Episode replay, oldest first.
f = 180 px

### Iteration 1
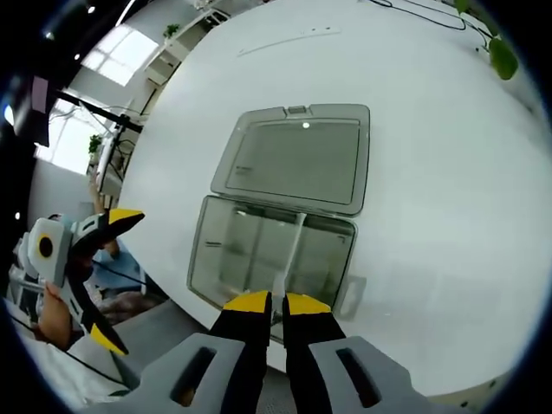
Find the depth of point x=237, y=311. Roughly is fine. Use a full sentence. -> From the lens, point x=237, y=311 is about 0.08 m away.
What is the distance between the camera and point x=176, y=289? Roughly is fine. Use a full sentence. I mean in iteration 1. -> Point x=176, y=289 appears at a camera distance of 0.26 m.

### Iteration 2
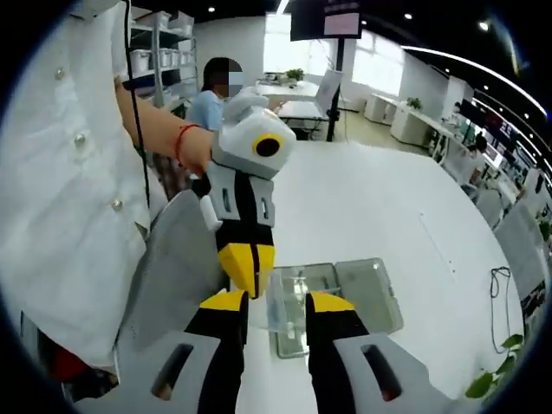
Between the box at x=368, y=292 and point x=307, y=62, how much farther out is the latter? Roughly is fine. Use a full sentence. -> In this image, point x=307, y=62 is behind the box at x=368, y=292 by roughly 3.12 m.

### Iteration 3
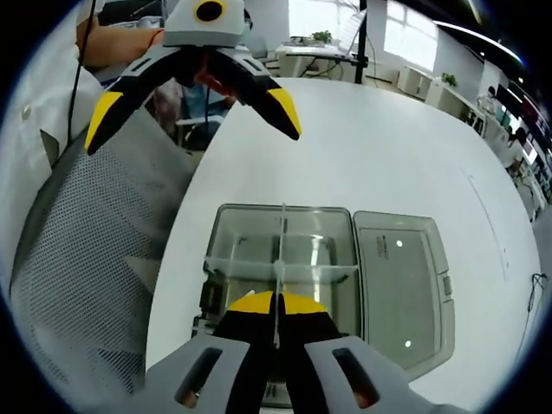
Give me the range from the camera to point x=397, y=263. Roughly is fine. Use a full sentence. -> Looking through the camera, point x=397, y=263 is about 0.14 m away.
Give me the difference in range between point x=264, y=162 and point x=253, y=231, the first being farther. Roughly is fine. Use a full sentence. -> With point x=253, y=231 set to zero depth, point x=264, y=162 sits at 0.07 m.
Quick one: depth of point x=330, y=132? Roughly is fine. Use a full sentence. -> Relative to the camera, point x=330, y=132 sits at a depth of 0.30 m.
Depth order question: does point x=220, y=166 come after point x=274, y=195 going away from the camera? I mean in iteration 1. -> Yes
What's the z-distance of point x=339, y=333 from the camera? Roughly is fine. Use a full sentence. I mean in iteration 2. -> The range from the camera to point x=339, y=333 is 0.06 m.
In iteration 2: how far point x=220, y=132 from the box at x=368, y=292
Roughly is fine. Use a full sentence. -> The direct distance between point x=220, y=132 and the box at x=368, y=292 works out to 0.35 m.
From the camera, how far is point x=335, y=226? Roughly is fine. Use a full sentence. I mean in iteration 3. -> Relative to the camera, point x=335, y=226 sits at a depth of 0.16 m.
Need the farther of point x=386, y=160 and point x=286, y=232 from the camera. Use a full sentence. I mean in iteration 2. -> Between point x=386, y=160 and point x=286, y=232, the more distant from the lens is point x=386, y=160.
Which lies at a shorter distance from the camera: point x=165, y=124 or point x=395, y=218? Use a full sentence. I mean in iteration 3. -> Out of point x=165, y=124 and point x=395, y=218, closest to the camera is point x=395, y=218.
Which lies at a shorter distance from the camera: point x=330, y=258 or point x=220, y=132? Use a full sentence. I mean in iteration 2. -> Between point x=330, y=258 and point x=220, y=132, the one more in the foreground is point x=220, y=132.
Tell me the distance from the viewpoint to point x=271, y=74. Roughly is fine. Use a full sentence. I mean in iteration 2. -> Looking through the camera, point x=271, y=74 is about 3.15 m away.
